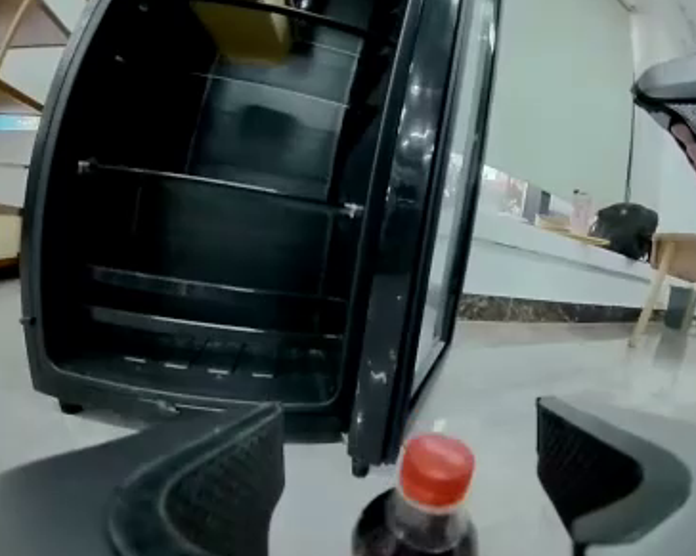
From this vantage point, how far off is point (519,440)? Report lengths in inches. around 12.9 inches
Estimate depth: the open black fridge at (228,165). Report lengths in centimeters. around 53.1 centimeters
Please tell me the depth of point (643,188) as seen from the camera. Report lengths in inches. around 50.4 inches
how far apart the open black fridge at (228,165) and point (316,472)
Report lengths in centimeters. around 52.3 centimeters
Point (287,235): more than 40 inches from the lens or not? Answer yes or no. no
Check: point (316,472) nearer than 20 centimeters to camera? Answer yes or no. no
